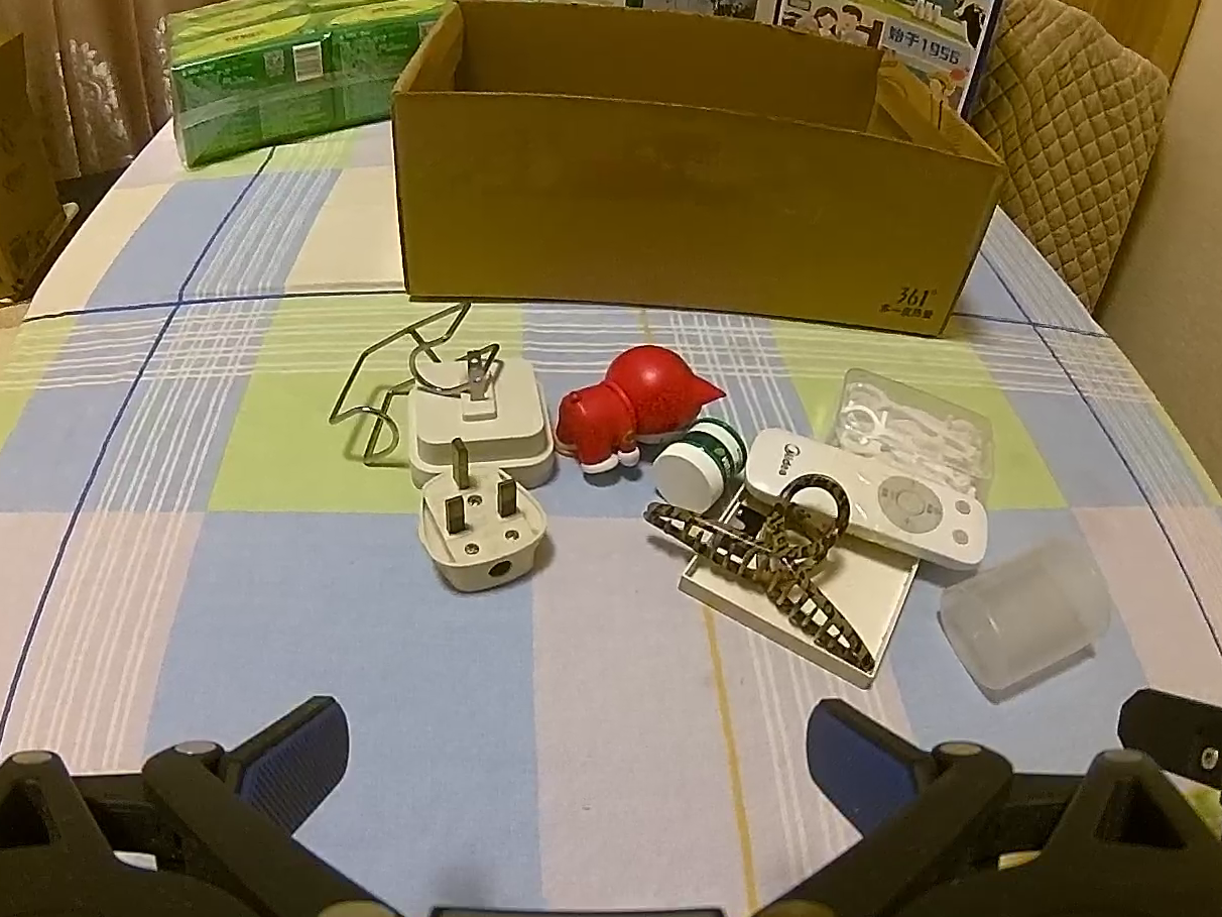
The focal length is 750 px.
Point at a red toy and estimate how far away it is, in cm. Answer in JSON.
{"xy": [650, 392], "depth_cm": 32.7}
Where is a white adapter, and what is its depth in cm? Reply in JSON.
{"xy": [483, 530], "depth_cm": 29.4}
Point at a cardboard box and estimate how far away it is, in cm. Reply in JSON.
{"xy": [578, 151], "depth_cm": 34.3}
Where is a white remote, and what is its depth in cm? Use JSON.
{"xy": [913, 516], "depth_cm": 30.7}
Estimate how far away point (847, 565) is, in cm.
31.7
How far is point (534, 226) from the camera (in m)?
0.38
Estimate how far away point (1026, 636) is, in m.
0.29
